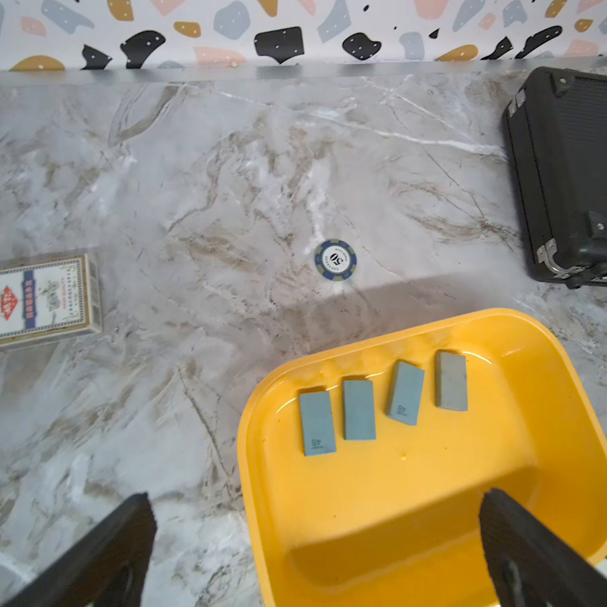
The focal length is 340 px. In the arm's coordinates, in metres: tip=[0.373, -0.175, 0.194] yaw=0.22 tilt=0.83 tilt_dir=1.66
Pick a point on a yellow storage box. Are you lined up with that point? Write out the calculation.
Yellow storage box: at (389, 503)
Spot straight below the gripper: (284, 470)
Error right in the image ≈ 0.081 m
Error up in the image ≈ -0.023 m
Image right, in the arm's axes = (cos(yaw), sin(yaw)) = (cos(0.22), sin(0.22)) = (0.976, 0.218)
Image up, in the arm's axes = (-sin(yaw), cos(yaw)) = (-0.218, 0.976)
Move = error right * image right + error up * image up = 0.081 * (0.976, 0.218) + (-0.023) * (-0.218, 0.976) = (0.084, -0.005) m
New position = tip + move = (0.373, -0.175) + (0.084, -0.005) = (0.457, -0.180) m
Distance to move = sqrt(0.084^2 + (-0.005)^2) = 0.084 m
Lined up (within 0.02 m)? 0.084 >= 0.02, so no
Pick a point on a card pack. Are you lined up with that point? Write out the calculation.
Card pack: at (29, 302)
Spot straight below the gripper: (284, 470)
Error right in the image ≈ -0.198 m
Error up in the image ≈ 0.114 m
Image right, in the arm's axes = (cos(yaw), sin(yaw)) = (cos(0.22), sin(0.22)) = (0.976, 0.218)
Image up, in the arm's axes = (-sin(yaw), cos(yaw)) = (-0.218, 0.976)
Move = error right * image right + error up * image up = -0.198 * (0.976, 0.218) + 0.114 * (-0.218, 0.976) = (-0.218, 0.068) m
New position = tip + move = (0.373, -0.175) + (-0.218, 0.068) = (0.155, -0.107) m
Distance to move = sqrt((-0.218)^2 + 0.068^2) = 0.228 m
Lined up (within 0.02 m)? 0.228 >= 0.02, so no
